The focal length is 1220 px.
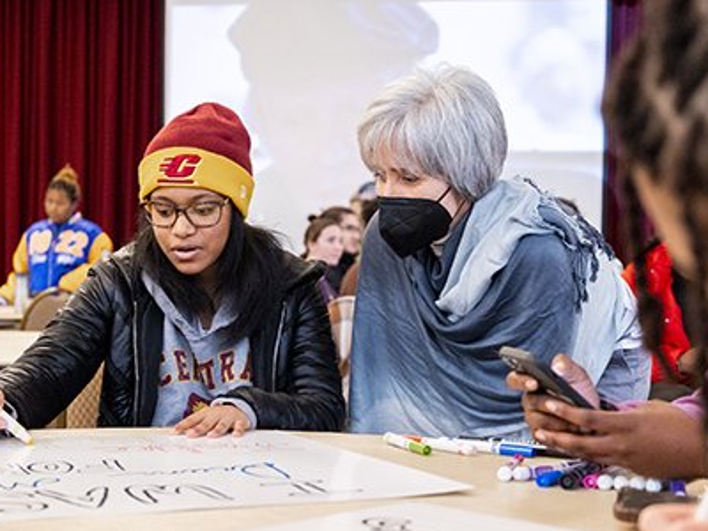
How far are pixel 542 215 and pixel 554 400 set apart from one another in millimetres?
1011

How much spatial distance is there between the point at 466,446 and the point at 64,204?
574 centimetres

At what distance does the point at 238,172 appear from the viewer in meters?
2.13

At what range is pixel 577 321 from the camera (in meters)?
2.14

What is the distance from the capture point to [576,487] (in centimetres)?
120

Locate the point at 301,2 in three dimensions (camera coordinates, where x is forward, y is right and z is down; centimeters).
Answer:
(747, -32, -158)

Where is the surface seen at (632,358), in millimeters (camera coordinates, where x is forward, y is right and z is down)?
(2244, 514, 171)

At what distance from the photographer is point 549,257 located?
212cm

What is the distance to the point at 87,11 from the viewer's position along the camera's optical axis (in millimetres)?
8123

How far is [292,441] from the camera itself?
1.48m

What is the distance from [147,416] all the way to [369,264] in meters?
0.52

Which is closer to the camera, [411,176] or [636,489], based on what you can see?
[636,489]

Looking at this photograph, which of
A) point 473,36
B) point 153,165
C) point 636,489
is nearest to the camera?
point 636,489

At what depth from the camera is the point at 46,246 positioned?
22.4 feet

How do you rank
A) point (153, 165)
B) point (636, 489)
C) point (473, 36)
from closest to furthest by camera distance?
point (636, 489)
point (153, 165)
point (473, 36)

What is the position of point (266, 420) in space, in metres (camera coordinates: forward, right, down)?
(1.70, -0.12, 0.22)

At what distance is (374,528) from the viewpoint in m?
0.98

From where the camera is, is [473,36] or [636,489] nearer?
[636,489]

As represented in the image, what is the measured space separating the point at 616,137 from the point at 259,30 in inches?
282

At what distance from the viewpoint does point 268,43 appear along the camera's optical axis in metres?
7.54

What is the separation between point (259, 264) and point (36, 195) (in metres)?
6.58

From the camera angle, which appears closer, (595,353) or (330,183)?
(595,353)

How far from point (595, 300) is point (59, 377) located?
3.06 feet
